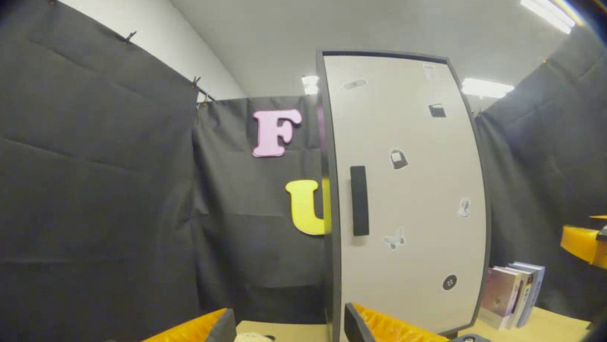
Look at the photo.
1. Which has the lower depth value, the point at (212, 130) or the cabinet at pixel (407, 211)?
cabinet at pixel (407, 211)
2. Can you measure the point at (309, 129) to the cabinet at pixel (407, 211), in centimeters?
90.9
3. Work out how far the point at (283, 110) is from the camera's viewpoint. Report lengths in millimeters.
1279
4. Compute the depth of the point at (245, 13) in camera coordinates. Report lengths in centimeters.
158.2
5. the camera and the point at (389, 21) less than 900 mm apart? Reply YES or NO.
NO
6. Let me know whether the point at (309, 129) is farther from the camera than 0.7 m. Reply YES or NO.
YES
